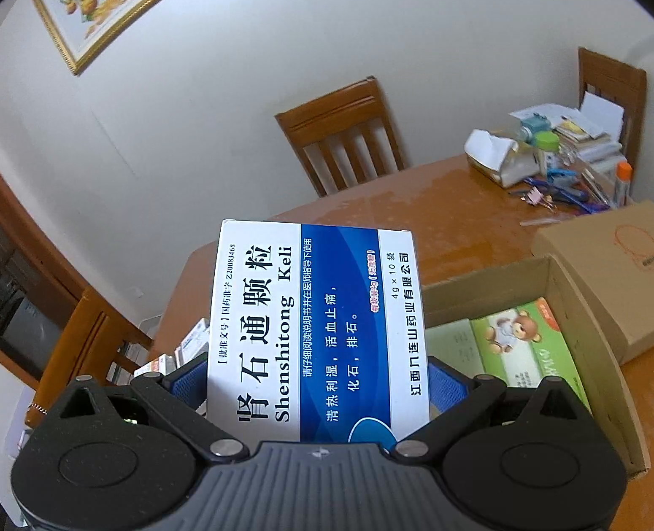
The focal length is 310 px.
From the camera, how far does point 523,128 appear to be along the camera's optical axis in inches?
19.68

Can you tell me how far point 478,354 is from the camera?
0.26m

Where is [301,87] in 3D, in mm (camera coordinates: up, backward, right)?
(654, -1019, -89)

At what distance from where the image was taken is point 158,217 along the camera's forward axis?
1.40 meters

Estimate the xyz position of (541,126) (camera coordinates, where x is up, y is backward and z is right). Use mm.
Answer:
(278, -466, 418)

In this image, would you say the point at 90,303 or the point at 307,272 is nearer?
the point at 307,272

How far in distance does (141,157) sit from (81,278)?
1.02 metres

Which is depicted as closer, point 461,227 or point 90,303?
point 461,227

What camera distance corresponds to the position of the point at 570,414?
0.06 meters

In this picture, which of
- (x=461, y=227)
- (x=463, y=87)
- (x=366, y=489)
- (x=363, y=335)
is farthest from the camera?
(x=463, y=87)

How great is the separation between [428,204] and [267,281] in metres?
0.48

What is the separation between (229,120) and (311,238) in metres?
1.17

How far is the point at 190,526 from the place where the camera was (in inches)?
1.24

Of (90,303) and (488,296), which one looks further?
(90,303)

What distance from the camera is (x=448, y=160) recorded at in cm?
62.2

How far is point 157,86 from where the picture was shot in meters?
0.97

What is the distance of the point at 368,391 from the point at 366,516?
76 mm

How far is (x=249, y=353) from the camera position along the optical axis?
11.0 cm

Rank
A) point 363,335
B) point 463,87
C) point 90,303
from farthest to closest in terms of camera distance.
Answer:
point 463,87
point 90,303
point 363,335

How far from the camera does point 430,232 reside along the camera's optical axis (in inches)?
19.09

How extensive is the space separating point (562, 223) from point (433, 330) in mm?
262

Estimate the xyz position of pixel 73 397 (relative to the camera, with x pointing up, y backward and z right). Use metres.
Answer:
(-0.036, -0.062, -0.072)

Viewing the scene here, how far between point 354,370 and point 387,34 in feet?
3.81
